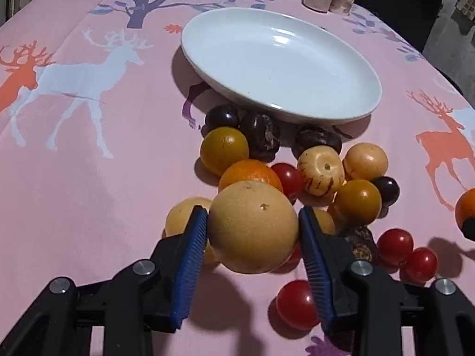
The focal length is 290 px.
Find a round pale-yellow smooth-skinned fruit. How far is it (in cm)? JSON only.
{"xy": [251, 224], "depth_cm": 10.0}
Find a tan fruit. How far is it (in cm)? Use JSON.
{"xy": [319, 165], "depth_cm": 21.8}
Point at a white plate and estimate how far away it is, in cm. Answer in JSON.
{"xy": [280, 64], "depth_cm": 36.7}
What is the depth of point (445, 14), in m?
1.428
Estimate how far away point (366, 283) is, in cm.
6.4
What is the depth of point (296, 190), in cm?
21.1
